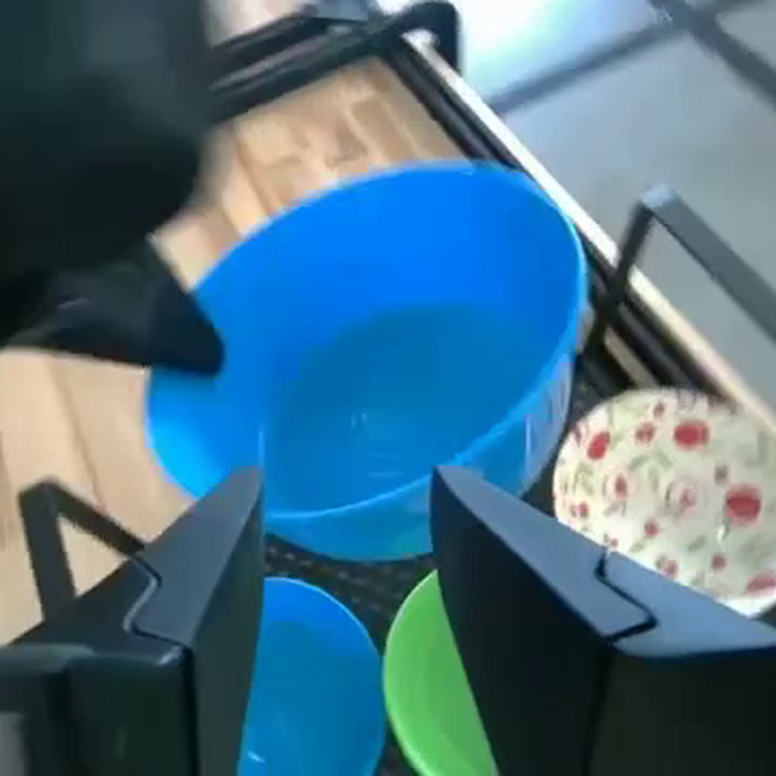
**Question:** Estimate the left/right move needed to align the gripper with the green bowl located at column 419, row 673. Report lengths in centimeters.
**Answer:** That's 5.2 cm to the right.

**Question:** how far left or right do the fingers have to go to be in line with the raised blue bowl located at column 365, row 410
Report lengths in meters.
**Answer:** From here, 0.010 m to the right.

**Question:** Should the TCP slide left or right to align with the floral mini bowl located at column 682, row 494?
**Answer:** Looks like right.

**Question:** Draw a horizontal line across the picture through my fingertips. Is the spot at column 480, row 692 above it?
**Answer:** No.

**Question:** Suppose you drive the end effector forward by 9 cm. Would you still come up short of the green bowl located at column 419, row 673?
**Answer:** yes

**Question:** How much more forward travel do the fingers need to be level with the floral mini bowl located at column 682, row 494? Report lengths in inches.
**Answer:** Around 9.6 in forward.

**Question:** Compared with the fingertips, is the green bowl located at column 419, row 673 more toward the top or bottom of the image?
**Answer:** The green bowl located at column 419, row 673 is nearer the bottom of the image than the fingertips.

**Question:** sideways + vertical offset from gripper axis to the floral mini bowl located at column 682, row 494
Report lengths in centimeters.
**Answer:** Move the gripper 20.1 cm to the right and 13.6 cm down.

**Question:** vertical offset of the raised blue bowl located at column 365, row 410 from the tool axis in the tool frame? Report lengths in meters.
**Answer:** Move the gripper 0.028 m down.

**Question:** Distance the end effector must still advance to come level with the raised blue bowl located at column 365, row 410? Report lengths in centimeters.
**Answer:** Roughly 10.4 cm ahead of the tips.

